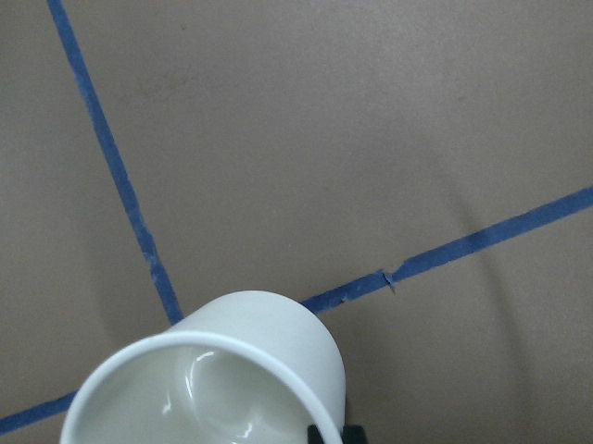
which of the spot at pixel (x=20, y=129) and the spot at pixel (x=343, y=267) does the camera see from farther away spot at pixel (x=20, y=129)
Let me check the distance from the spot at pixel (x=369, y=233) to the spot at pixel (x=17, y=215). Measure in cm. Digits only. 22.7
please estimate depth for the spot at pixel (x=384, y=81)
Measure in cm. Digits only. 24.1
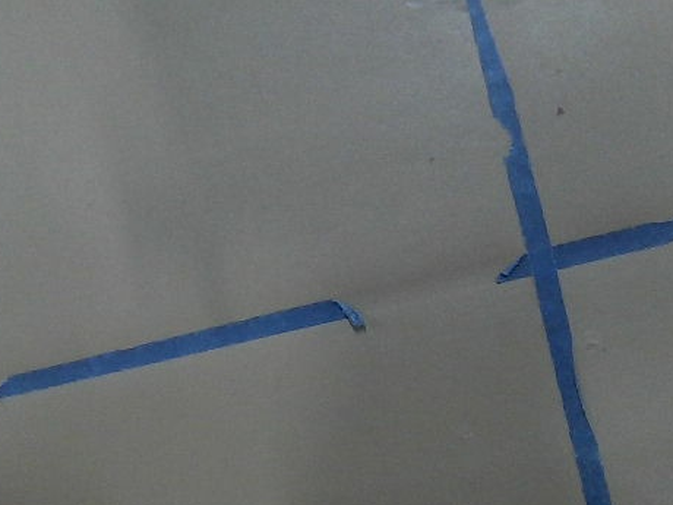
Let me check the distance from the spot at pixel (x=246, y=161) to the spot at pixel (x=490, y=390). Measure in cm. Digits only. 14.7
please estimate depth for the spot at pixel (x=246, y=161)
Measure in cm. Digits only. 30.8
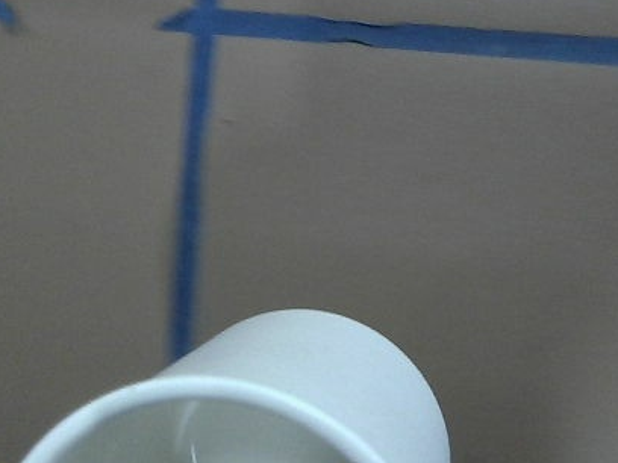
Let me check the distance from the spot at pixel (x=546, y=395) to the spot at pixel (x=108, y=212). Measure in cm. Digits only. 18.3
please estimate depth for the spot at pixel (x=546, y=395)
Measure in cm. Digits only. 25.5
